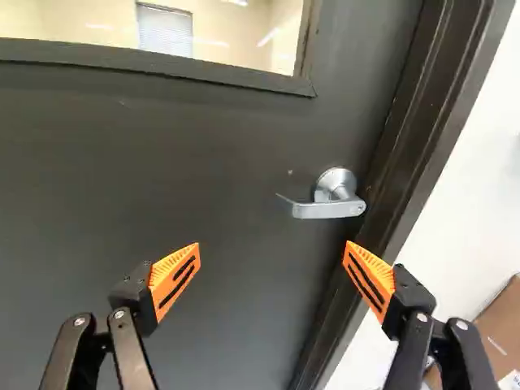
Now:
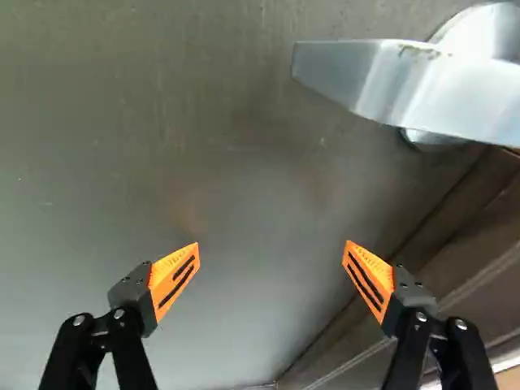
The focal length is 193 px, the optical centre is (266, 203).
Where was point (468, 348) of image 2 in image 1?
on the gripper
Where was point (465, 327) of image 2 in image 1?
on the gripper
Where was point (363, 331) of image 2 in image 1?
[326, 299]
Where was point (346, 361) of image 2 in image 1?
[322, 323]
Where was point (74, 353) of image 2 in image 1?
on the gripper
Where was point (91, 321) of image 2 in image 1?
on the gripper
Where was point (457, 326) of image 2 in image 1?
on the gripper
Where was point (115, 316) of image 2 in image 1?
on the gripper
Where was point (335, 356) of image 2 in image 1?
[316, 325]
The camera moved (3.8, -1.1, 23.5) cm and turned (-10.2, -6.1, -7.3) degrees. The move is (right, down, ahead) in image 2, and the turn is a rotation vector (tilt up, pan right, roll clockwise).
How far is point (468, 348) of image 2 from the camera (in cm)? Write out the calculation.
In image 1: it moves with the camera, so can't triangulate
Depth by eye ≈ 8.5 cm
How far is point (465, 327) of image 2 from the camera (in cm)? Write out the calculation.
In image 1: it moves with the camera, so can't triangulate
Depth by eye ≈ 9.4 cm
